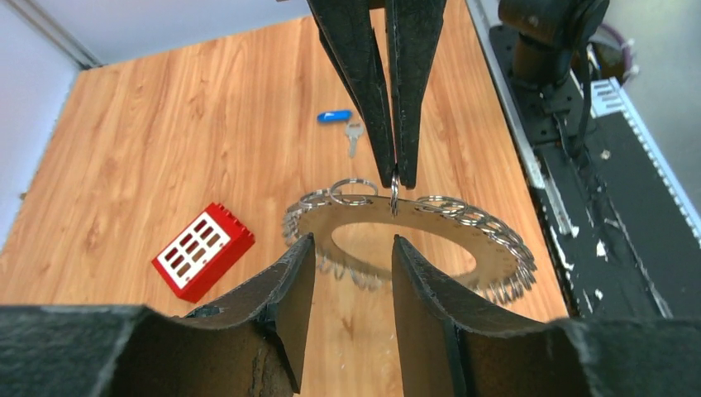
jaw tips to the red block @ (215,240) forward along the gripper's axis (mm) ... 134
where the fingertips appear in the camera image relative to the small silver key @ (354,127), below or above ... below
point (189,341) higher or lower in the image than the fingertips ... lower
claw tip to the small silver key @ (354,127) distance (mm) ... 337
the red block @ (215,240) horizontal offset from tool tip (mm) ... left 156
